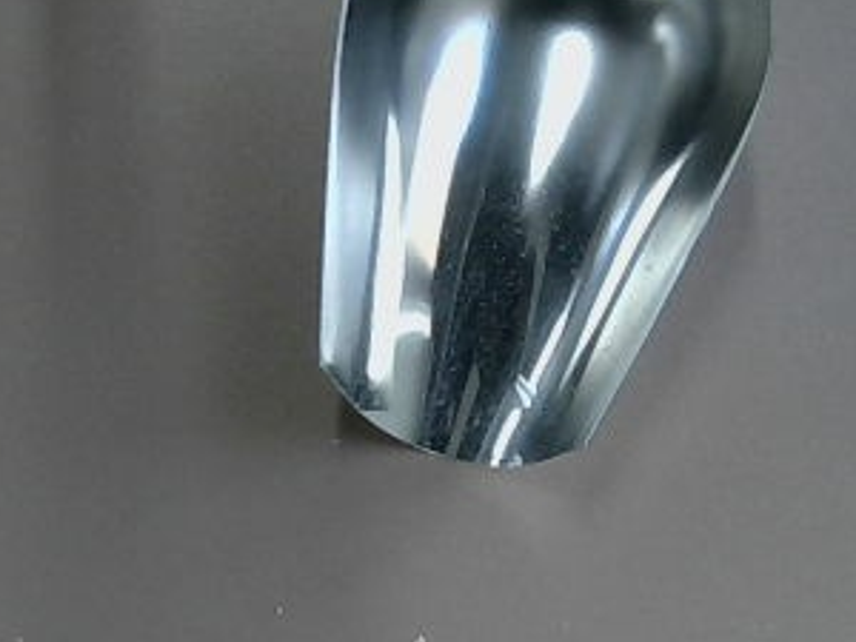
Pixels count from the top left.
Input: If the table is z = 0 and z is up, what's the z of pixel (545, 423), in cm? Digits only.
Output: 1.9
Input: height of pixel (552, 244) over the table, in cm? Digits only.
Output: 2.4
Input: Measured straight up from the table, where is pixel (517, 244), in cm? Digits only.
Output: 2.3
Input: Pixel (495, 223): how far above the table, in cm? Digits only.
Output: 2.3
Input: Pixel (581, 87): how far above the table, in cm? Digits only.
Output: 2.6
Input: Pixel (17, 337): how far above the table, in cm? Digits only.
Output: 0.0
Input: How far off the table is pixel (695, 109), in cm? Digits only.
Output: 3.1
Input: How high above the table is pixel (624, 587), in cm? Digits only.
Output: 0.0
